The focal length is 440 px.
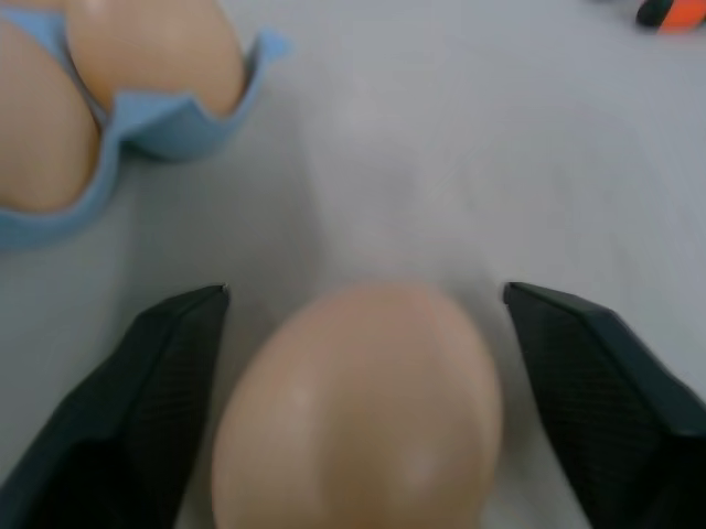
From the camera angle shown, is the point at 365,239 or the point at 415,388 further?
the point at 365,239

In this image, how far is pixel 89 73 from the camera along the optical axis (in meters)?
0.099

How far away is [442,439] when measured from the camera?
2.55 inches

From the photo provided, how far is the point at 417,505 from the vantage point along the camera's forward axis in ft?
0.204

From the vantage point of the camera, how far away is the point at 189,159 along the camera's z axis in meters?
0.122

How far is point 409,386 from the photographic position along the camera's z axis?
6.8 centimetres

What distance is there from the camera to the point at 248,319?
0.100 m

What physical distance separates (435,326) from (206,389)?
44 mm

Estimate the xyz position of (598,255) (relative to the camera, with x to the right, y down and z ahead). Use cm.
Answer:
(7.2, -0.3, 12.3)

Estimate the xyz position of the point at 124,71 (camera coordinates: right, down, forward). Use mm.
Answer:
(-50, -44, 97)

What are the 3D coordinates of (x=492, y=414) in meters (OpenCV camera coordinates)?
(0.024, 0.025, 0.072)

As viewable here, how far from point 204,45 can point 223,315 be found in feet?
0.211

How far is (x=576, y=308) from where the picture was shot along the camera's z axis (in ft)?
0.242

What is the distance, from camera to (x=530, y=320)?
3.44 inches

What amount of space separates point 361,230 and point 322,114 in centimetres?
4.9

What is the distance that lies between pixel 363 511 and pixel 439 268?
0.066 meters

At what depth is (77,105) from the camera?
9.6cm

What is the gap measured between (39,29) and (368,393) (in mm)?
119

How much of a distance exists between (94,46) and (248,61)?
44 millimetres

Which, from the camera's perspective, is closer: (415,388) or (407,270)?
(415,388)

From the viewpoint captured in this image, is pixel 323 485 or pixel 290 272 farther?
pixel 290 272
